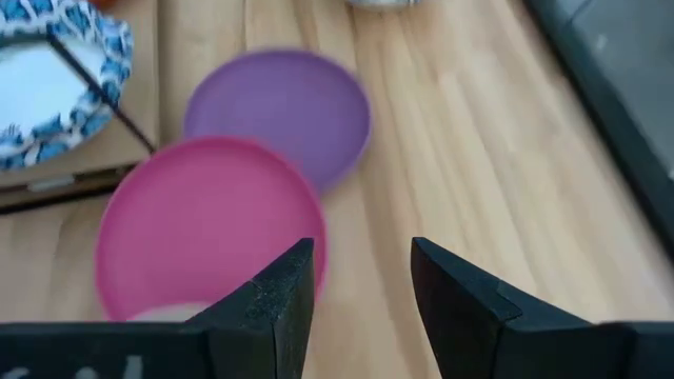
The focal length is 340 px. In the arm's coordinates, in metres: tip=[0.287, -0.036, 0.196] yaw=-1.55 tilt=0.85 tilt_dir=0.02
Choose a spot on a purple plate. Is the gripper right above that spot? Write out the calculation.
Purple plate: pixel (279, 98)
Spot straight below the gripper: (346, 326)
Offset right in the image ~ -0.073 m
Offset up in the image ~ 0.243 m
Image right, in the arm's axes = (cos(yaw), sin(yaw)) = (cos(-1.55), sin(-1.55)) = (0.021, -1.000)
Image up, in the arm's axes = (-sin(yaw), cos(yaw)) = (1.000, 0.021)
Move = offset right * image right + offset up * image up = -0.073 * (0.021, -1.000) + 0.243 * (1.000, 0.021) = (0.241, 0.078) m
Goal = tip + move = (0.287, -0.036) + (0.241, 0.078) = (0.528, 0.042) m
Distance to move = sqrt(0.241**2 + 0.078**2) = 0.253 m
Lined up (within 0.02 m)? 0.253 >= 0.02, so no
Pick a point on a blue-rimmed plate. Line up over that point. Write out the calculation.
Blue-rimmed plate: pixel (40, 137)
Spot straight below the gripper: (346, 326)
Offset right in the image ~ -0.237 m
Offset up in the image ~ 0.125 m
Image right, in the arm's axes = (cos(yaw), sin(yaw)) = (cos(-1.55), sin(-1.55)) = (0.021, -1.000)
Image up, in the arm's axes = (-sin(yaw), cos(yaw)) = (1.000, 0.021)
Move = offset right * image right + offset up * image up = -0.237 * (0.021, -1.000) + 0.125 * (1.000, 0.021) = (0.120, 0.240) m
Goal = tip + move = (0.287, -0.036) + (0.120, 0.240) = (0.407, 0.204) m
Distance to move = sqrt(0.120**2 + 0.240**2) = 0.268 m
Lined up before the move (within 0.02 m)? 0.268 >= 0.02, so no
